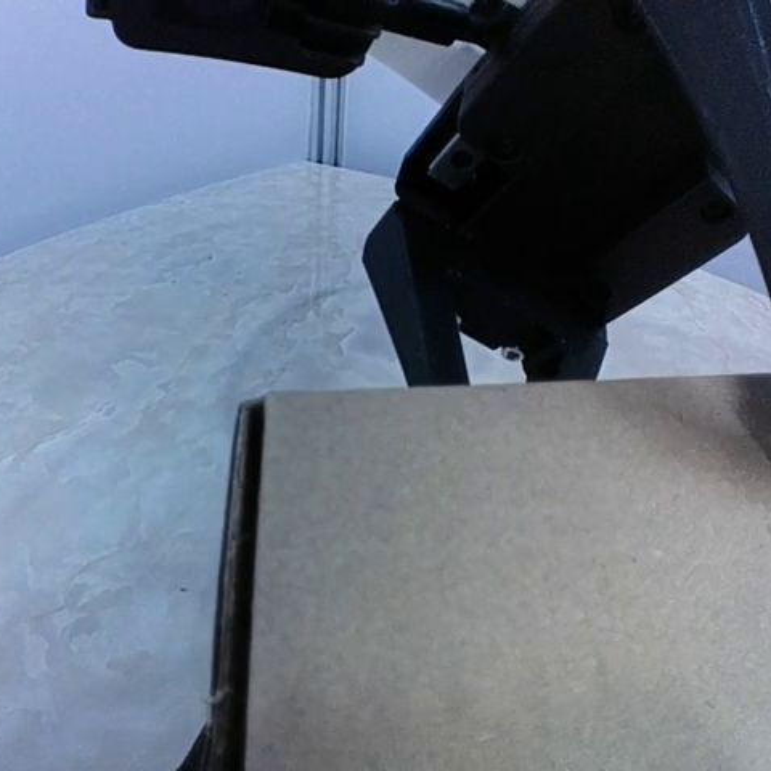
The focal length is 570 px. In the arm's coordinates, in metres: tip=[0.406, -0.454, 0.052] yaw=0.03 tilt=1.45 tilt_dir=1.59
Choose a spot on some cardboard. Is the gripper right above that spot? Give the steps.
Cardboard: at (514, 577)
Going straight down, the gripper lands at: (318, 667)
Gap right in the image ≈ 0.018 m
Gap up in the image ≈ -0.018 m (measured in the arm's xy plane; from this camera angle, the point appears above the landing spot)
Image right, in the arm's axes = (cos(yaw), sin(yaw)) = (cos(0.03), sin(0.03)) = (1.000, 0.030)
Image up, in the arm's axes = (-sin(yaw), cos(yaw)) = (-0.030, 1.000)
Move = gap right × image right + gap up × image up = 0.018 × (1.000, 0.030) + (-0.018) × (-0.030, 1.000) = (0.019, -0.017) m
Goal = tip + move = (0.406, -0.454) + (0.019, -0.017) = (0.425, -0.471) m
Distance to move = √(0.019² + (-0.017)²) = 0.025 m
Lined up (within 0.02 m)? 0.025 ≥ 0.02, so no
